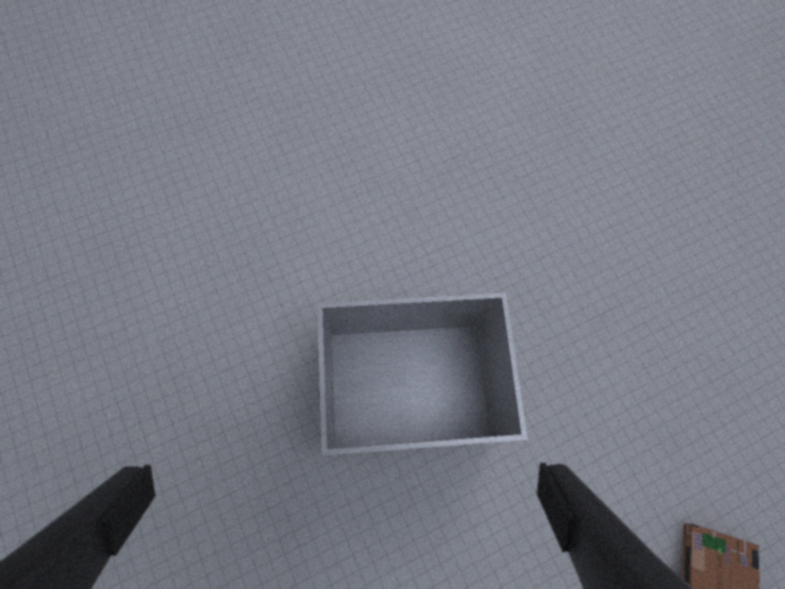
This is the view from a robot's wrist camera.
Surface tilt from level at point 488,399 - 88 deg
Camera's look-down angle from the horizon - 73 deg
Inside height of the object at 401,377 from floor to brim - 7.6 cm
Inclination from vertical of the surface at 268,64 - 90 deg
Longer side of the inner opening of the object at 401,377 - 10.7 cm
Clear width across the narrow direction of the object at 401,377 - 7.9 cm
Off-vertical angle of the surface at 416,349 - 90 deg
